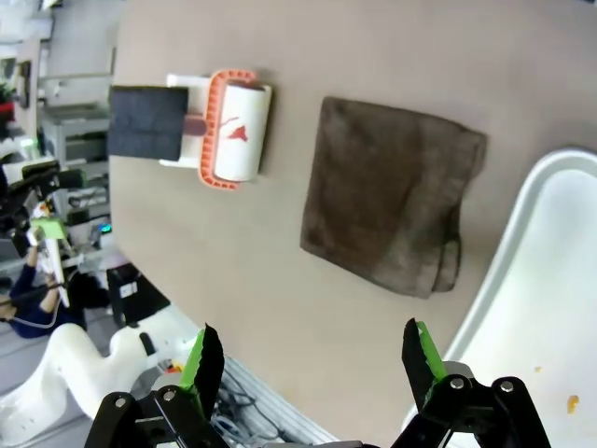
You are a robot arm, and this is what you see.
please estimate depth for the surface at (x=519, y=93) 0.218 m
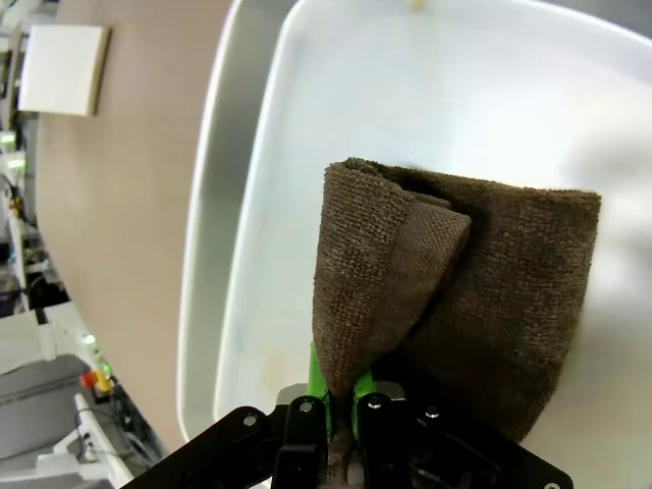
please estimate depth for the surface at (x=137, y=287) 0.323 m
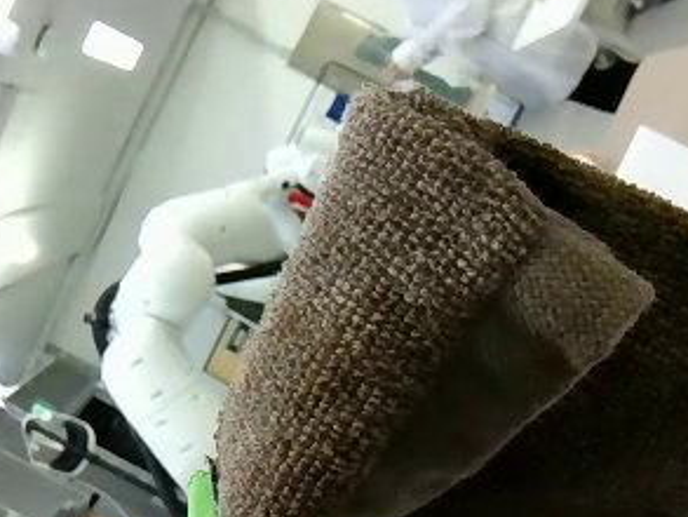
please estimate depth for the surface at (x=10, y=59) 3.291 m
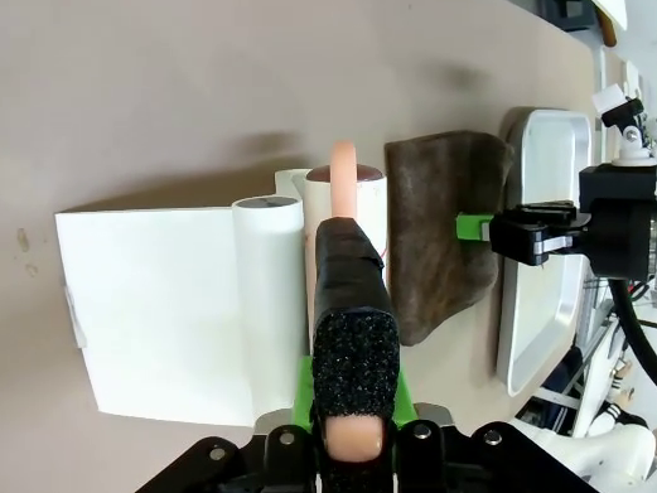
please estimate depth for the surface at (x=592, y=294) 1.616 m
